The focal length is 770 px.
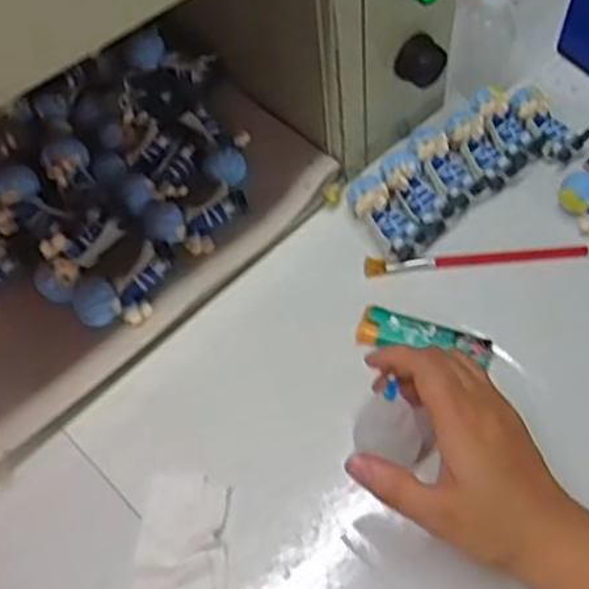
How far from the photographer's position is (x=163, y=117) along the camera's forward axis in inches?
20.08

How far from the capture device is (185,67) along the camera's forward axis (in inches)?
20.35

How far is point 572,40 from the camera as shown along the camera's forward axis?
0.552 m

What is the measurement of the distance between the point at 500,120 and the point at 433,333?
16.4 centimetres

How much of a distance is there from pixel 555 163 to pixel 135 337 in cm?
29.7

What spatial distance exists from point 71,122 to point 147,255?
0.438 ft

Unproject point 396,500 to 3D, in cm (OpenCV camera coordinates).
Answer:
(4.8, 9.4, 36.1)

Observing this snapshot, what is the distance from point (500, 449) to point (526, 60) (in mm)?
342

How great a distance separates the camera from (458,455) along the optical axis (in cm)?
36.5

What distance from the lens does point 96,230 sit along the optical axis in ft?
1.544

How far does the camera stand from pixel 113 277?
0.465 meters

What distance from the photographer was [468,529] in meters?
0.360

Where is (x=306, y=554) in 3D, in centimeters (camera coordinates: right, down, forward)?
(0.8, 13.1, 41.0)

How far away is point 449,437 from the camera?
0.368 metres

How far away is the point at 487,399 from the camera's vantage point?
1.254 feet

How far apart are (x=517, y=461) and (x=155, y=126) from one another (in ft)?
0.981

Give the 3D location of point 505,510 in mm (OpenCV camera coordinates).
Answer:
(99, 100, 358)
